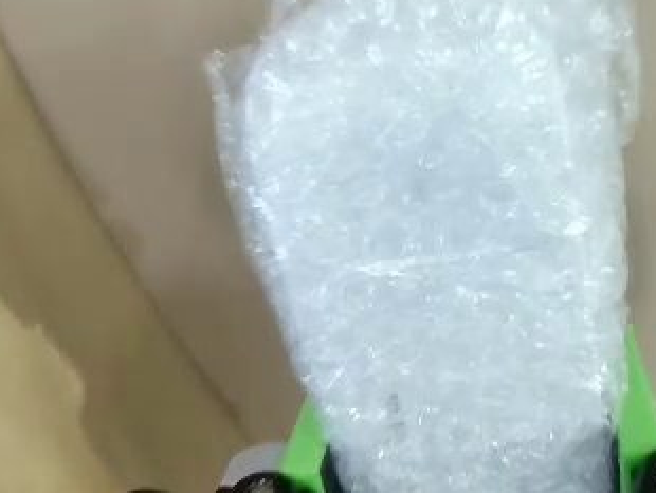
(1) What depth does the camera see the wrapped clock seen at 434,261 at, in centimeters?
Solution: Around 10.8 centimeters
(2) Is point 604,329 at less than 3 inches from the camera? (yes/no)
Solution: No
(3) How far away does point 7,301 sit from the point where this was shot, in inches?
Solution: Around 8.2 inches
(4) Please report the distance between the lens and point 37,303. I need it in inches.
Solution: Around 8.7 inches
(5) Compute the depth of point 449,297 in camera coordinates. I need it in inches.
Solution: Around 4.3 inches
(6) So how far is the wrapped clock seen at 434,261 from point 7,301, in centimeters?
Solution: Around 14.8 centimeters
